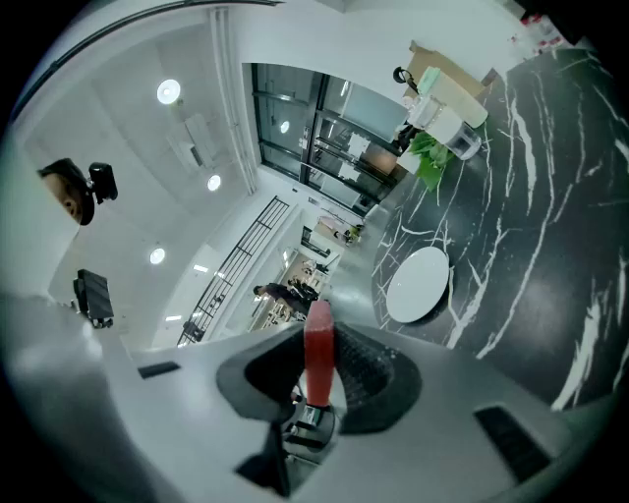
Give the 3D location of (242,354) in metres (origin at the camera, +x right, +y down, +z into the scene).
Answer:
(-0.035, 0.051, 0.059)

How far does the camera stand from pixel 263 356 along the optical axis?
0.201ft

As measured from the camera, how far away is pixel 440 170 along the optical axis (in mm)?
361

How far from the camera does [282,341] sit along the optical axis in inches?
2.89

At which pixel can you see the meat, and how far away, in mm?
(316, 347), 88 mm

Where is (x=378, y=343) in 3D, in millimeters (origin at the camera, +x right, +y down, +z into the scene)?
(33, 49, 67)

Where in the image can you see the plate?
[418, 286]

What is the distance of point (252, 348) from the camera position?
0.065m

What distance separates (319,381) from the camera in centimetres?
9.0

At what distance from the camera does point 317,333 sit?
3.46 inches

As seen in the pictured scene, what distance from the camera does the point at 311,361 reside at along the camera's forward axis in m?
0.089

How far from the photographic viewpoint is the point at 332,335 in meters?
0.089
